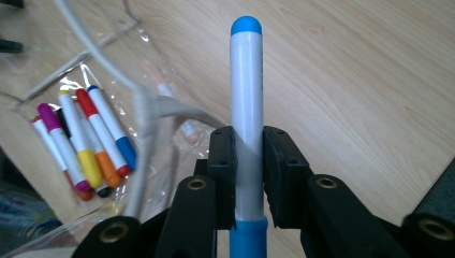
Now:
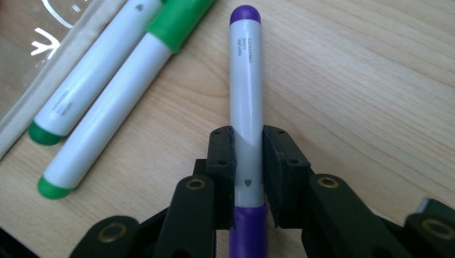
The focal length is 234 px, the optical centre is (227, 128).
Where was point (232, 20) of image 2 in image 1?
moved
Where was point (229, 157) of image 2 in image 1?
on the gripper
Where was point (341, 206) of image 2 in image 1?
on the gripper
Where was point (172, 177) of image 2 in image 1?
out of view
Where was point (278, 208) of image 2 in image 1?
on the gripper
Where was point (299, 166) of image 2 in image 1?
on the gripper
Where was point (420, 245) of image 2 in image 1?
on the gripper
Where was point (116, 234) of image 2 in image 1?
on the gripper
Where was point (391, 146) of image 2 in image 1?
out of view
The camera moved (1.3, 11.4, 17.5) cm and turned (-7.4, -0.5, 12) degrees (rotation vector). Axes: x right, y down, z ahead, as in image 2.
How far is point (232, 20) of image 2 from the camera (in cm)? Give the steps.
Match in image 1: it moved, so can't triangulate
Depth by eye ≈ 9.2 cm
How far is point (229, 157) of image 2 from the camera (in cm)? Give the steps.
Match in image 1: it moves with the camera, so can't triangulate
Depth by eye ≈ 7.2 cm
